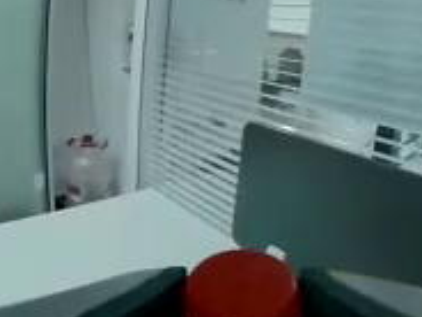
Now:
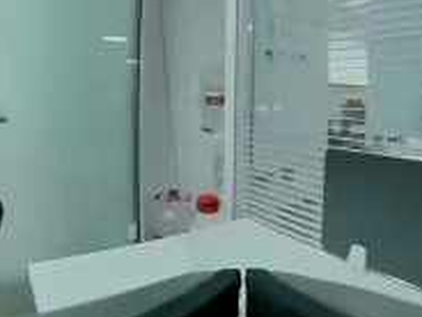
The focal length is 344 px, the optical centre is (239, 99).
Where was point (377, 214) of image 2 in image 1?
[298, 209]
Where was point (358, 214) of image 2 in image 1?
[277, 207]
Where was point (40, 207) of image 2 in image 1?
out of view
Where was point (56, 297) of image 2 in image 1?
out of view
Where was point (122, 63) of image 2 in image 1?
out of view
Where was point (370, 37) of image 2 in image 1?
out of view
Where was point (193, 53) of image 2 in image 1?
out of view
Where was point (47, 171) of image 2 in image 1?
out of view
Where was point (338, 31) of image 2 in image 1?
out of view
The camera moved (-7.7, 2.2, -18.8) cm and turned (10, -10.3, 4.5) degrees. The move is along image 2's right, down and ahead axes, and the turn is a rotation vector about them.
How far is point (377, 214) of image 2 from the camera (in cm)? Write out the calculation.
Match in image 1: (298, 209)
Lens distortion: too large to triangulate
Depth by eye ≈ 64.5 cm
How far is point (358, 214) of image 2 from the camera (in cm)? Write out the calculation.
Match in image 1: (277, 207)
Lens distortion: too large to triangulate
Depth by eye ≈ 67.8 cm
